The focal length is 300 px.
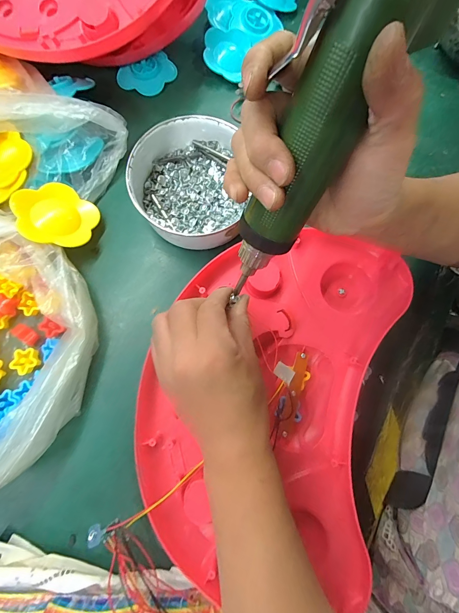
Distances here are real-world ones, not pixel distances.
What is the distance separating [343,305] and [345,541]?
0.209 meters

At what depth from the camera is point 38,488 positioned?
1.021 ft

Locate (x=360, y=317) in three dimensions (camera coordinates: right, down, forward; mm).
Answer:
(133, 10, 298)

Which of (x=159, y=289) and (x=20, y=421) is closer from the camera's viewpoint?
(x=20, y=421)

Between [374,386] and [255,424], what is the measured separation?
7.01 inches

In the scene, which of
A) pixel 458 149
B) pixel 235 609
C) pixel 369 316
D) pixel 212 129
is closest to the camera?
pixel 235 609

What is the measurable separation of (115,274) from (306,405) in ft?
0.828

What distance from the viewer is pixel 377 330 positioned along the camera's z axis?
29.0 centimetres

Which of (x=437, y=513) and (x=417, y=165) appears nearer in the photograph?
(x=437, y=513)

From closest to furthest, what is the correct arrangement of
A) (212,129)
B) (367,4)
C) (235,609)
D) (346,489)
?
1. (367,4)
2. (235,609)
3. (346,489)
4. (212,129)

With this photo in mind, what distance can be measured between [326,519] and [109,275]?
1.060ft

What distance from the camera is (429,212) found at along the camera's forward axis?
21.2 centimetres

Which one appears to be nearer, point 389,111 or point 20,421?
point 389,111

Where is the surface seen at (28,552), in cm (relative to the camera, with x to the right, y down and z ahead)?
(-17.9, 21.8, 29.1)

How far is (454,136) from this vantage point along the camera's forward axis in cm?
38.1

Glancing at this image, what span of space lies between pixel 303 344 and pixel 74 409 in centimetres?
24.1

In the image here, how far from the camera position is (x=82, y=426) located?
1.055 feet

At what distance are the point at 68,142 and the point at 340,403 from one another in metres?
0.405

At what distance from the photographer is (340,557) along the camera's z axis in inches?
10.12

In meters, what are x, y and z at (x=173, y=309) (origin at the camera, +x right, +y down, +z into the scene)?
(-0.043, 0.002, 0.234)

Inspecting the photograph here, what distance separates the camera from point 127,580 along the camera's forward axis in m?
0.277

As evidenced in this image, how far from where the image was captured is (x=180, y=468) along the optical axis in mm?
285

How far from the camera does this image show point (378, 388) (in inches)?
12.68
